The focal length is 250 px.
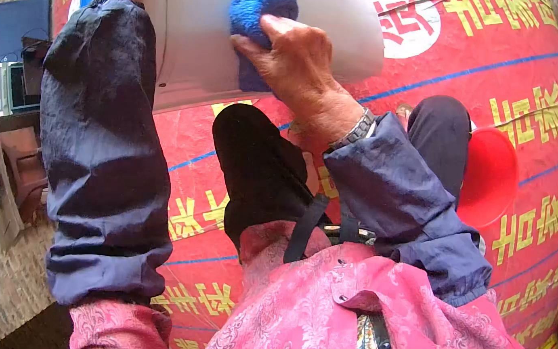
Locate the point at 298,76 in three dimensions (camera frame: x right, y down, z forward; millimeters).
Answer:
(19, -91, 220)

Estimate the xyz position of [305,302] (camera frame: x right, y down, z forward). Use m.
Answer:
(0.025, 0.111, 0.197)

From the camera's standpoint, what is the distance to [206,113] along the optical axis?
101.0cm

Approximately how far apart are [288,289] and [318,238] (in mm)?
145

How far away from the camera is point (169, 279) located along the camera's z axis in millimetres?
1311

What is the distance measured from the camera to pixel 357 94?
87.1cm

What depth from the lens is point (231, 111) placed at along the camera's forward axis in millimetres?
533

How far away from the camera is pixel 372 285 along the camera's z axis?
21.6 centimetres

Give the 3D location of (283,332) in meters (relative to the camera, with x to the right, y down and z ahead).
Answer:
(0.006, 0.124, 0.169)

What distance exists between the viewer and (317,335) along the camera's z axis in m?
0.164

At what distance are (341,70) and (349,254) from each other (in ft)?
2.578

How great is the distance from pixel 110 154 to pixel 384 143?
0.228 metres

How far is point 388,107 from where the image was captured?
84.2cm

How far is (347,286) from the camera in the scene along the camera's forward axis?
0.210 m

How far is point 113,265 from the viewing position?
149mm

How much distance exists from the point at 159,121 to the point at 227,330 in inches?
46.10
